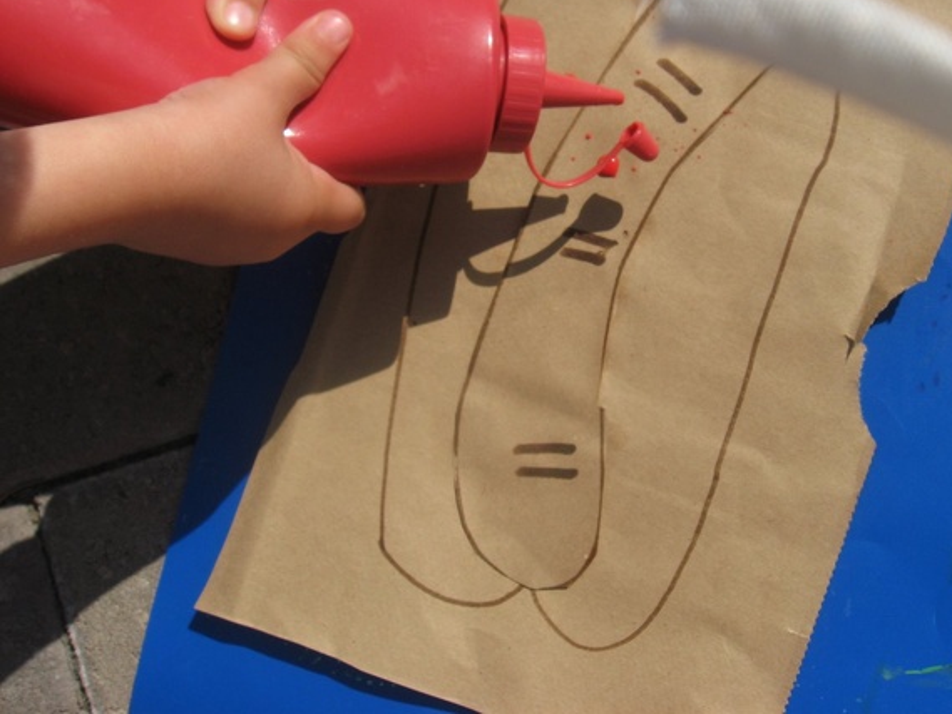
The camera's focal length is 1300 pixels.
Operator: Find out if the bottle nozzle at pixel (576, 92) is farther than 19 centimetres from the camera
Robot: yes
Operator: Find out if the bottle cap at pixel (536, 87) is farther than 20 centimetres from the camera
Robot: yes
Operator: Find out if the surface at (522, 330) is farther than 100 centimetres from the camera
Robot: no
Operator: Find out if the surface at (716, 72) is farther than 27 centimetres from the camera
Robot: yes
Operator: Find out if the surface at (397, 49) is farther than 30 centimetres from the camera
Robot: yes
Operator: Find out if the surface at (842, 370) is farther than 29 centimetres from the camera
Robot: yes
